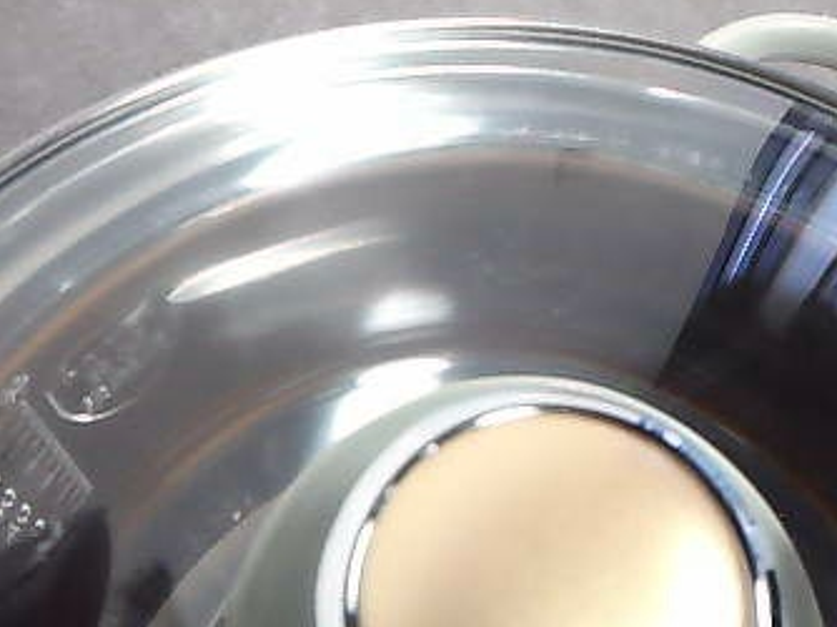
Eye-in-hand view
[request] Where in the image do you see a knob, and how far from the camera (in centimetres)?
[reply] (555,625), 11 centimeters
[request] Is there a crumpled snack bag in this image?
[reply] No.
